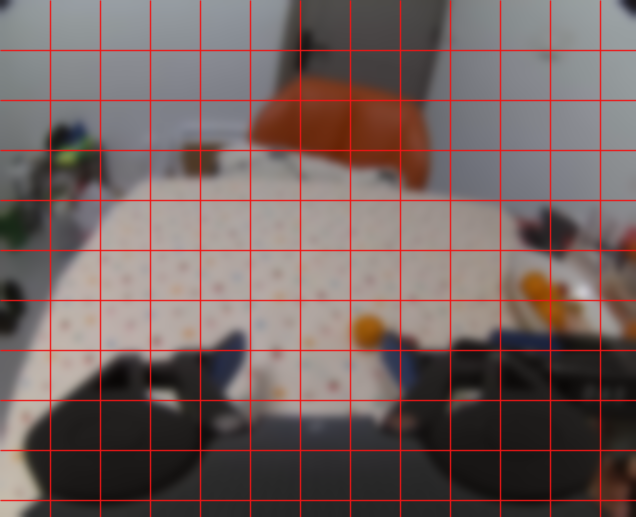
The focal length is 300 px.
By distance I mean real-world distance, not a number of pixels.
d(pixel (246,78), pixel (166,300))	148.2cm.
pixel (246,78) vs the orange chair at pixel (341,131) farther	Pixel (246,78).
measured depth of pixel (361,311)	24.8cm.
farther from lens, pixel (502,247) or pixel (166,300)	Pixel (502,247).
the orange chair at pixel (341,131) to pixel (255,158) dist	25.0cm.
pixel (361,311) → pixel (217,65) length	152.8cm.
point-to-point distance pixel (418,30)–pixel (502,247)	157.6cm.
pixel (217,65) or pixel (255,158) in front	Pixel (255,158).
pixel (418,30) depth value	121.2cm.
